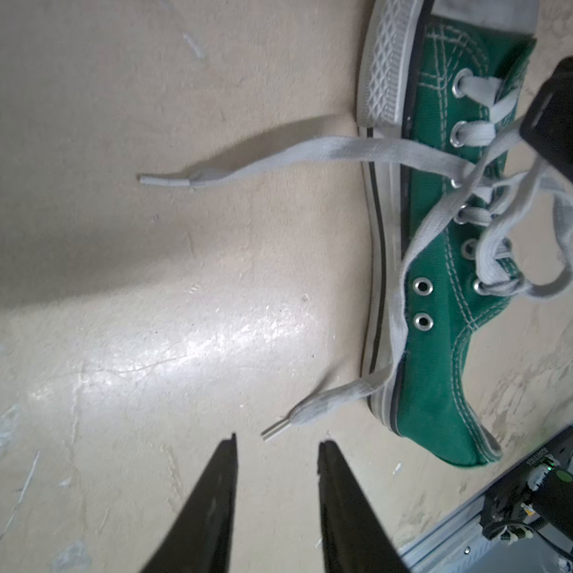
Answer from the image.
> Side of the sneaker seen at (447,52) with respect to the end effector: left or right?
Right.
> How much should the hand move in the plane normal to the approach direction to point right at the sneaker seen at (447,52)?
Right by 0.066 meters, then up by 0.104 meters.
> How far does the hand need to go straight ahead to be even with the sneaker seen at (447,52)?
Approx. 0.082 meters.
